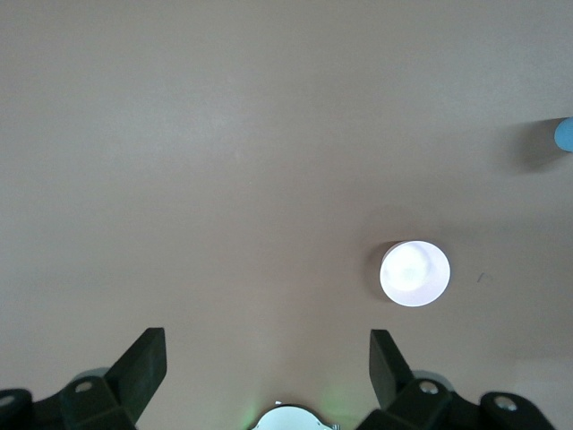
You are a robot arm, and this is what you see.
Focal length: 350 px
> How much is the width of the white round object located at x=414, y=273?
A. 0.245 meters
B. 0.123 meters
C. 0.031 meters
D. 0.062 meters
B
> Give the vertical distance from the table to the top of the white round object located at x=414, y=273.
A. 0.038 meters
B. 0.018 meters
B
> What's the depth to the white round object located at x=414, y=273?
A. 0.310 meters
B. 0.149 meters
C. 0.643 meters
C
